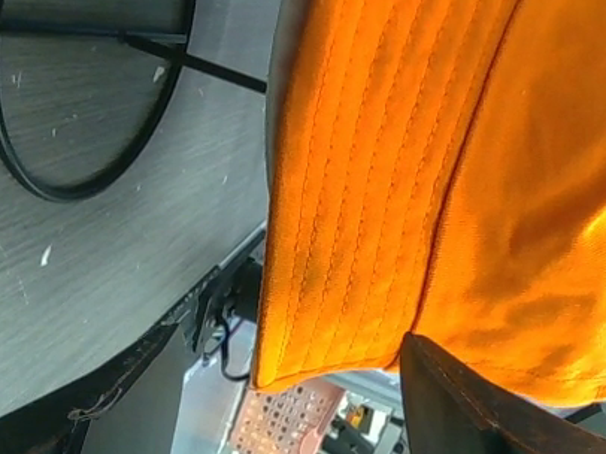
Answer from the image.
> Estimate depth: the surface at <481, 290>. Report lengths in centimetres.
Approx. 16.8 cm
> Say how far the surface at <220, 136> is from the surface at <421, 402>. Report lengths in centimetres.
Approx. 33.4 cm
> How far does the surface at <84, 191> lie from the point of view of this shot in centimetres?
Approx. 26.0 cm
